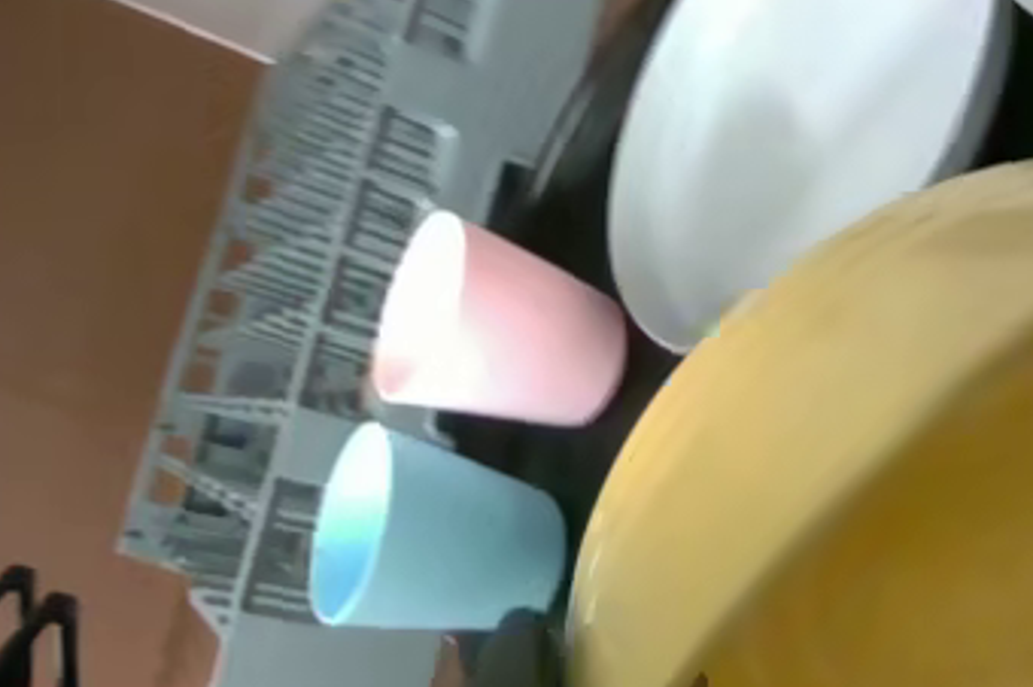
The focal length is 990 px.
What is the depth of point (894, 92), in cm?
31.0
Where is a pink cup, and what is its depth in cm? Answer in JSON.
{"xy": [502, 335], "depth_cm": 36.8}
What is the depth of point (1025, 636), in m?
0.128
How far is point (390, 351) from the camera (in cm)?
40.7
